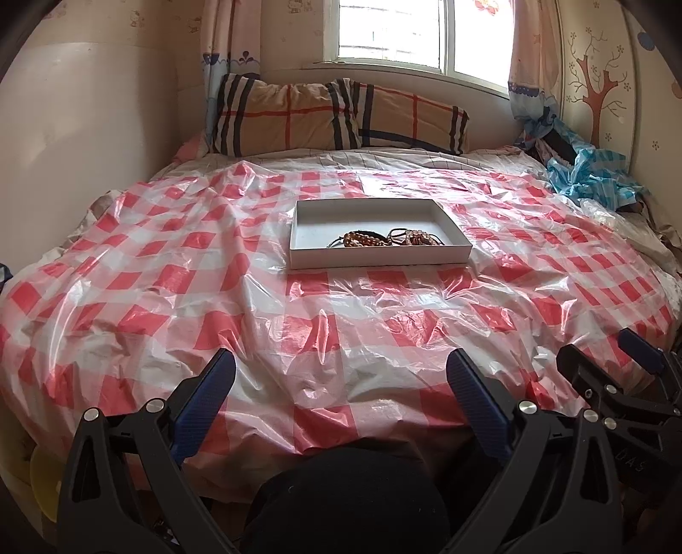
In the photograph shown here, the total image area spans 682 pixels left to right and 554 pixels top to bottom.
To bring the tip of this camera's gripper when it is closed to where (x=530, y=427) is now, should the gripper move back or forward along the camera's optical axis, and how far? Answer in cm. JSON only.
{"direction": "back", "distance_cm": 7.8}

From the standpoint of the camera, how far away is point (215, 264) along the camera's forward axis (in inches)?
15.00

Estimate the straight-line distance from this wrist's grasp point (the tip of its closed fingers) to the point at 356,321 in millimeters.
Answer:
151

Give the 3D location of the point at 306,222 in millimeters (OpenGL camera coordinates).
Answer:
(-65, 108, -505)

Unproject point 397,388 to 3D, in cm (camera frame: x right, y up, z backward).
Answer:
(4.6, -8.8, -19.4)

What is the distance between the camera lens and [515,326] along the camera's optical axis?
26.9 centimetres

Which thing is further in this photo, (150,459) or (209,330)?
(209,330)

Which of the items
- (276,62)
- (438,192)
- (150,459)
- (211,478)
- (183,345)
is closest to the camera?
(150,459)

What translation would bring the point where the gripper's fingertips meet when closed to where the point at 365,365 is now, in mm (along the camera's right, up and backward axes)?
(23, -40, -83)

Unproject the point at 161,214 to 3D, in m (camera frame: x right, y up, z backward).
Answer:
(-0.463, 0.166, -0.558)

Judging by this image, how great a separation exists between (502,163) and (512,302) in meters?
1.012

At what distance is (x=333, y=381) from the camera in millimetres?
208

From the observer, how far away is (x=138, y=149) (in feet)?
2.448

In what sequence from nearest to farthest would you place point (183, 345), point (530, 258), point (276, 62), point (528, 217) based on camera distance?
point (183, 345), point (530, 258), point (528, 217), point (276, 62)

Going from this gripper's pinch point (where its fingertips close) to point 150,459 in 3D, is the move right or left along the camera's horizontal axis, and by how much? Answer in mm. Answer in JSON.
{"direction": "left", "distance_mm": 49}

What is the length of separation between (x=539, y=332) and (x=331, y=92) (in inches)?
45.05

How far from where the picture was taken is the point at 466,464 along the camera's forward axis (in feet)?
0.539

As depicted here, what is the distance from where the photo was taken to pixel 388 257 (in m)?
0.389

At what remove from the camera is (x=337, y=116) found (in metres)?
0.960

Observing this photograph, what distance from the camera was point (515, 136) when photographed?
1.147 m

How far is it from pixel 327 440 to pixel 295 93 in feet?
3.904

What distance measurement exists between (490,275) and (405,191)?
15.18 inches

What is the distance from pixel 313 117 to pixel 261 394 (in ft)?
3.476

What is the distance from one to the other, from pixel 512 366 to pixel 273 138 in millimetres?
1088

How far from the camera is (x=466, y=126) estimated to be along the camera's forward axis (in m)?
1.061

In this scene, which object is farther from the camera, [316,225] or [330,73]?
[330,73]

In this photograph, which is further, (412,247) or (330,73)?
(330,73)
